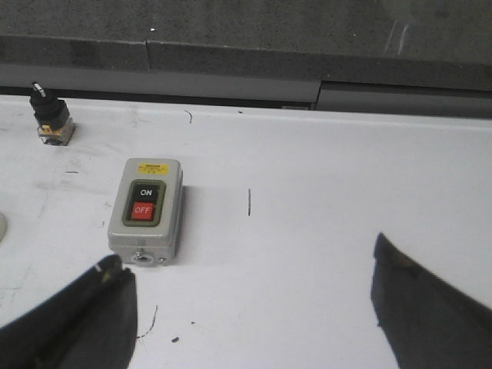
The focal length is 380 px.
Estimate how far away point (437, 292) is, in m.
0.08
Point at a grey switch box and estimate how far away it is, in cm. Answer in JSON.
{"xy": [144, 224], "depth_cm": 33.7}
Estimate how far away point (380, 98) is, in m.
0.53
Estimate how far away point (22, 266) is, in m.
0.36
